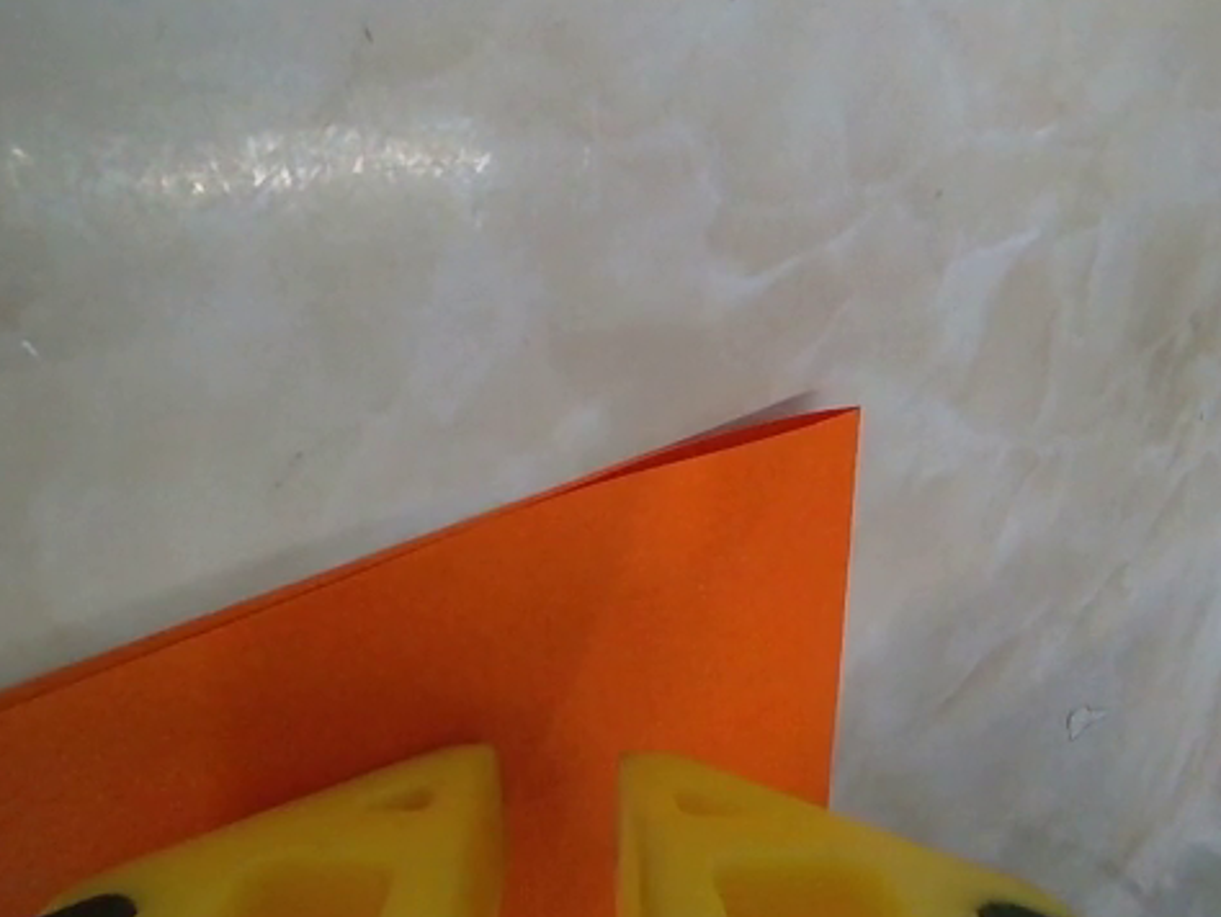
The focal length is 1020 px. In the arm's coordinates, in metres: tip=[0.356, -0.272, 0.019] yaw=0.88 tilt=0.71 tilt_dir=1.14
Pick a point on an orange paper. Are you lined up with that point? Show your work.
Orange paper: pixel (650, 606)
Spot straight below the gripper: (534, 784)
Offset right in the image ~ 0.014 m
Offset up in the image ~ 0.014 m
Image right, in the arm's axes = (cos(yaw), sin(yaw)) = (cos(0.88), sin(0.88)) = (0.637, 0.771)
Image up, in the arm's axes = (-sin(yaw), cos(yaw)) = (-0.771, 0.637)
Move = offset right * image right + offset up * image up = 0.014 * (0.637, 0.771) + 0.014 * (-0.771, 0.637) = (-0.002, 0.020) m
Target = tip + move = (0.356, -0.272) + (-0.002, 0.020) = (0.354, -0.252) m
Distance to move = sqrt((-0.002)**2 + 0.020**2) = 0.02010 m
Lined up (within 0.02 m)? 0.02010 >= 0.02, so no
